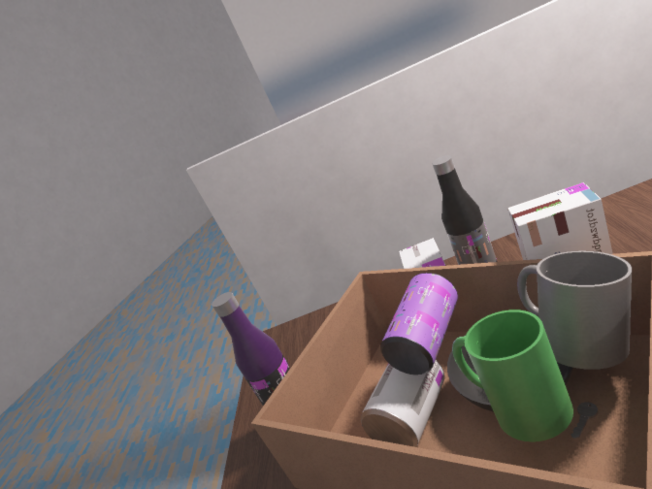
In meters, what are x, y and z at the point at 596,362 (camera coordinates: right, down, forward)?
(0.282, 0.123, 0.507)

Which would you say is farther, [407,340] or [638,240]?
[638,240]

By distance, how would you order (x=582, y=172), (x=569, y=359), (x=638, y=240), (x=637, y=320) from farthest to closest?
(x=582, y=172) → (x=638, y=240) → (x=637, y=320) → (x=569, y=359)

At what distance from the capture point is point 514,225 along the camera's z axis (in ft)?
2.08

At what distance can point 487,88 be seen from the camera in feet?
3.26

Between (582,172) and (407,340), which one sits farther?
(582,172)

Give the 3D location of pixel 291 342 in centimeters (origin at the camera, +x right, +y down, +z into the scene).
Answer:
(-6.4, 18.3, 91.4)

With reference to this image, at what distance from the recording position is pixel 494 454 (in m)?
0.54

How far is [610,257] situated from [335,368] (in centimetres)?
37.7

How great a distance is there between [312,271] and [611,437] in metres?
0.75

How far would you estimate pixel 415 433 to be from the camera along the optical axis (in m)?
0.56

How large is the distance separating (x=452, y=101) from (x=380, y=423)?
691 mm

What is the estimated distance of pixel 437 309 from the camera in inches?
23.54

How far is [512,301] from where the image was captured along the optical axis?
0.66 metres

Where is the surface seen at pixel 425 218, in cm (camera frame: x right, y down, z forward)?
(22.7, -5.9, 111.0)

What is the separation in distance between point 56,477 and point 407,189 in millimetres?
1847

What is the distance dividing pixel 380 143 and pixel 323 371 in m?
0.55

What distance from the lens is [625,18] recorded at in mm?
944

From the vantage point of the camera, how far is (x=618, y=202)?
0.86 metres

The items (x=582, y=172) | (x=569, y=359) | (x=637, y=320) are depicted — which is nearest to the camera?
(x=569, y=359)

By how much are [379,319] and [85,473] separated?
166.9 centimetres

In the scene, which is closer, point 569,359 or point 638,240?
point 569,359

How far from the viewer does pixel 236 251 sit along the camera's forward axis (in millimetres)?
1134
